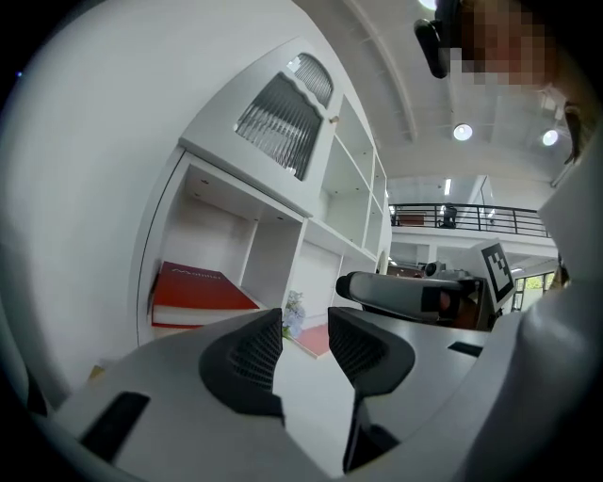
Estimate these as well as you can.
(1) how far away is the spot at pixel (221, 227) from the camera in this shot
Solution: 41.7 centimetres
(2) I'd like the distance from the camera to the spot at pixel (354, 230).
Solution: 66.6 centimetres
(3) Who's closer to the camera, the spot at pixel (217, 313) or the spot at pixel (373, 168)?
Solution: The spot at pixel (217, 313)
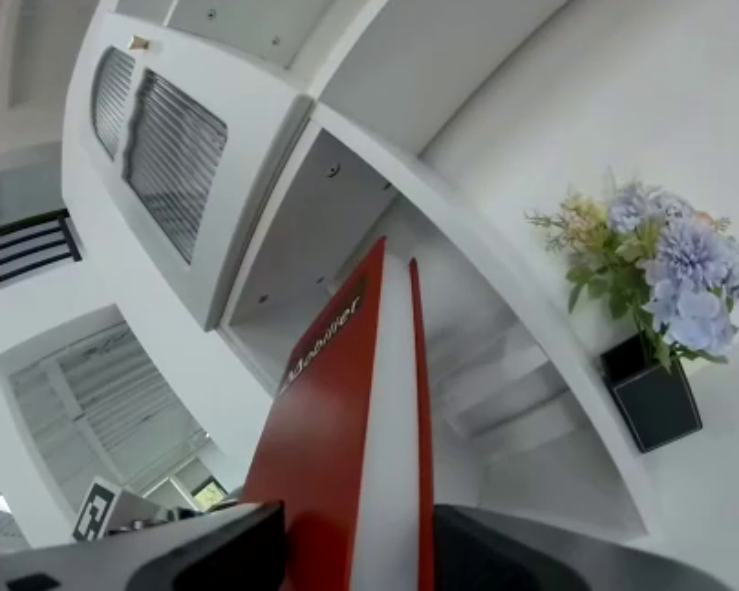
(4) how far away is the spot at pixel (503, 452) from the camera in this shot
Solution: 43.1 centimetres
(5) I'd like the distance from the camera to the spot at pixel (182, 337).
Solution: 89.9 centimetres
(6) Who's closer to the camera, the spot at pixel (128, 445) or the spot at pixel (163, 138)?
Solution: The spot at pixel (163, 138)
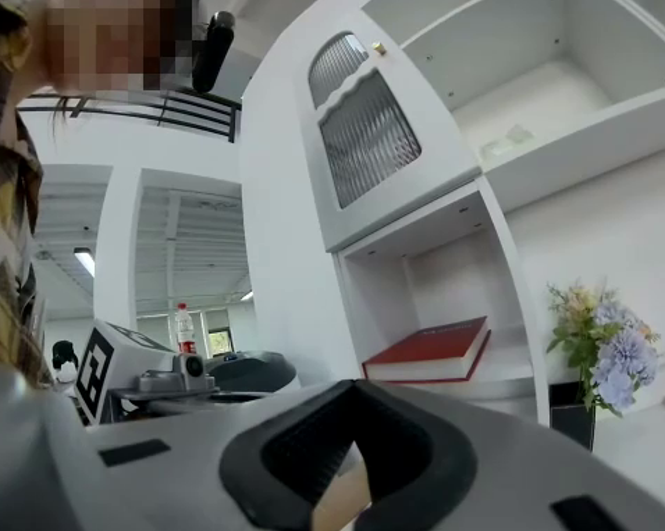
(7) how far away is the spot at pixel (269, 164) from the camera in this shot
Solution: 120.4 centimetres
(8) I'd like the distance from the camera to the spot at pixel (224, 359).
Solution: 57.2 centimetres
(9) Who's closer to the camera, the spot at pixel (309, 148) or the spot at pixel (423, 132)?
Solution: The spot at pixel (423, 132)
